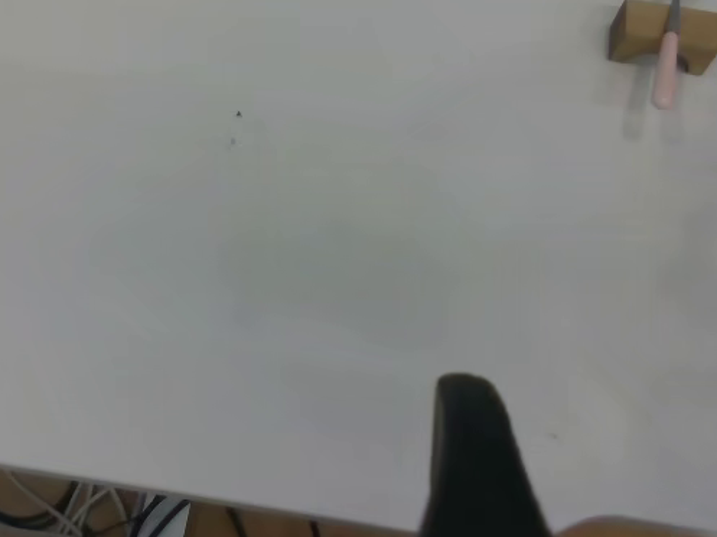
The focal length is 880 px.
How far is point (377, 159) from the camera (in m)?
0.548
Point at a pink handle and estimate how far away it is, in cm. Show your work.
Location: (667, 72)
Edges: (661, 109), (674, 32)
Apparent size = √((674 − 661)² + (109 − 32)²) = 78 px
Actual size ≈ 4.9 cm
Distance from the camera = focal length × actual size ÷ apparent size = 880 × 4.9 ÷ 78 = 55.3 cm
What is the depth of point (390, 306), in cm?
50.6
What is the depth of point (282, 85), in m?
0.570
